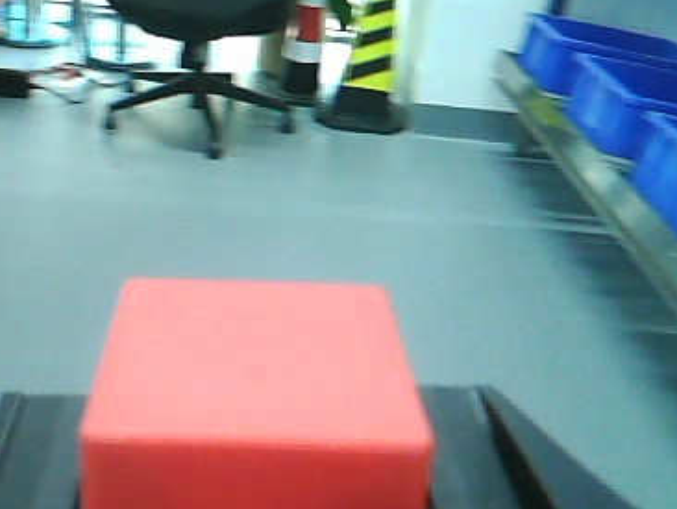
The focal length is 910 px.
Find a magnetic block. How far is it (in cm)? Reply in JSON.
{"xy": [259, 439], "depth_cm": 8.2}
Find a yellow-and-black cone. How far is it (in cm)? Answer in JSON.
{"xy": [361, 106], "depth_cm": 324.0}
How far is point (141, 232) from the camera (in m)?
2.368
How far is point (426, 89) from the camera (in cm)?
315.6
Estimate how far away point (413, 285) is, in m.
2.219
